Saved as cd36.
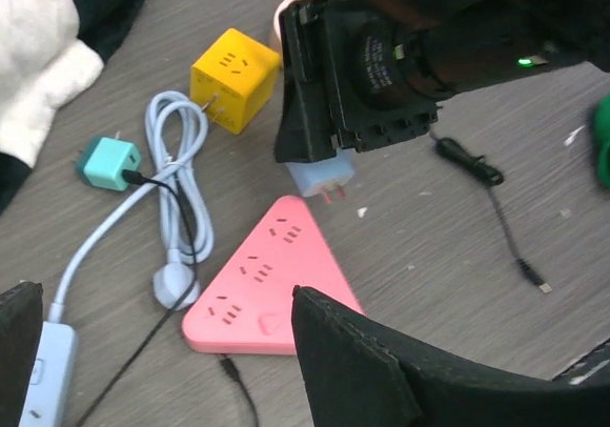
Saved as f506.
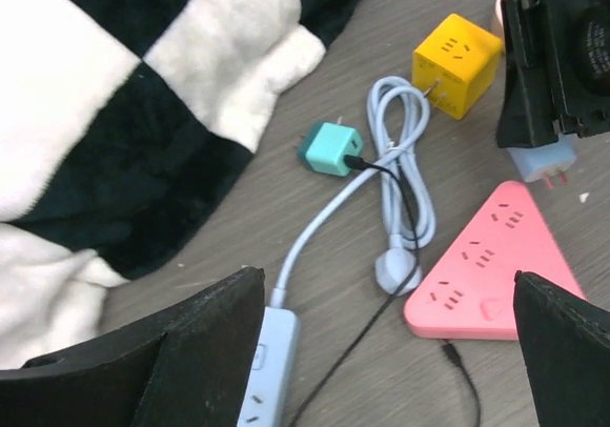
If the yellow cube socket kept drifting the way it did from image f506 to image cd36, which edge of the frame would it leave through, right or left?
left
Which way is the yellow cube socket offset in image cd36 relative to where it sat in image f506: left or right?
left
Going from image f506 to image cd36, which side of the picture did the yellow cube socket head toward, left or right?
left
